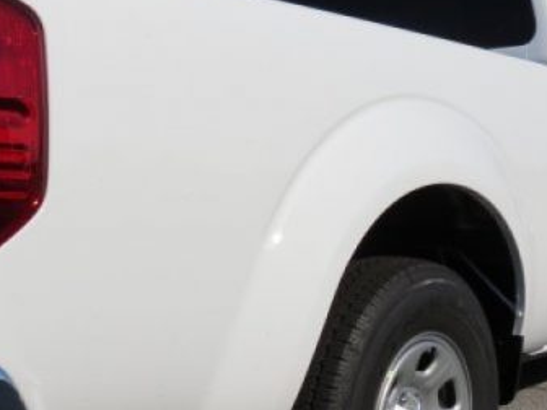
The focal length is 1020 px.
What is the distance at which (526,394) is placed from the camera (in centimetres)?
489

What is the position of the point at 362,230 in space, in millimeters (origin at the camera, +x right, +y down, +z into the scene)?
(206, 60, 2414)

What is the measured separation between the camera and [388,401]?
2.64 metres

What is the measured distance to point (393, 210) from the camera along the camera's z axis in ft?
9.22

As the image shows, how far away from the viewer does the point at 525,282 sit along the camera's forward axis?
3.11 m

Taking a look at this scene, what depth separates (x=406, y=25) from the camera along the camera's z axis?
404cm

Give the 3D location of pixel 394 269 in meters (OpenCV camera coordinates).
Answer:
(0.31, 0.17, 2.63)

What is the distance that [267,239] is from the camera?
2220mm

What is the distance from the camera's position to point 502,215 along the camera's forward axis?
2.95 meters

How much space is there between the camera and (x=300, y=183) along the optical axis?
7.50 ft

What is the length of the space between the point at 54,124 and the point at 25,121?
54 mm

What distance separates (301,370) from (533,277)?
45.3 inches

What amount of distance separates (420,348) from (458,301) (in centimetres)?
18

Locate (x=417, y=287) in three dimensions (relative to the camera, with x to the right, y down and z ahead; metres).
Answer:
(0.37, 0.21, 2.63)

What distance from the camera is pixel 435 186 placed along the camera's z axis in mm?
2764

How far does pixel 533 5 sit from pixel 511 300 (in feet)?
3.59
